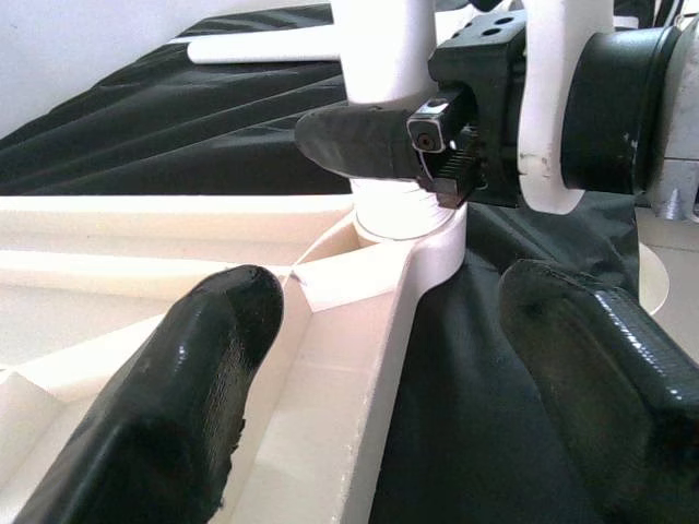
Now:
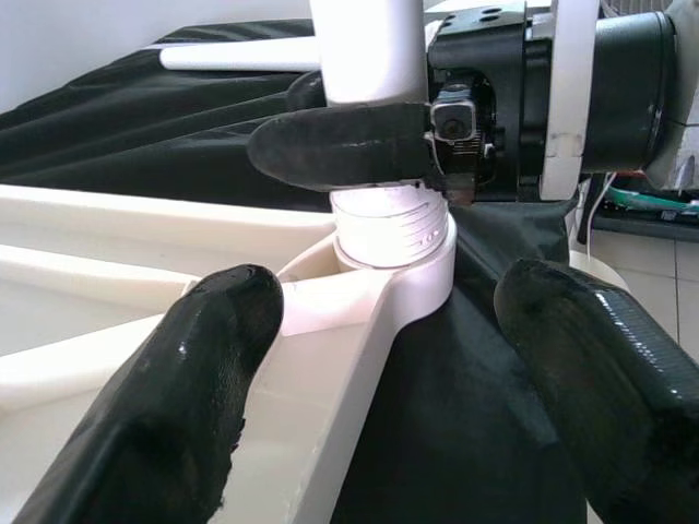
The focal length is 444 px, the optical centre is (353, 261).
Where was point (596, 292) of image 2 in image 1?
on the gripper
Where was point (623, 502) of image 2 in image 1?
on the gripper
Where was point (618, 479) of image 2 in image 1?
on the gripper
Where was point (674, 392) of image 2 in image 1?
on the gripper
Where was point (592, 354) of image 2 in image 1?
on the gripper
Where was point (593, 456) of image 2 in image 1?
on the gripper
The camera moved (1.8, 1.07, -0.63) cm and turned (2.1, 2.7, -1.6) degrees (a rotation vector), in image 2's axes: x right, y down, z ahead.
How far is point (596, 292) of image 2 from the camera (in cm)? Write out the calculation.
In image 1: it moves with the camera, so can't triangulate
Depth by eye ≈ 7.2 cm
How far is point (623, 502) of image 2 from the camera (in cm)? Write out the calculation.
In image 1: it moves with the camera, so can't triangulate
Depth by eye ≈ 6.3 cm
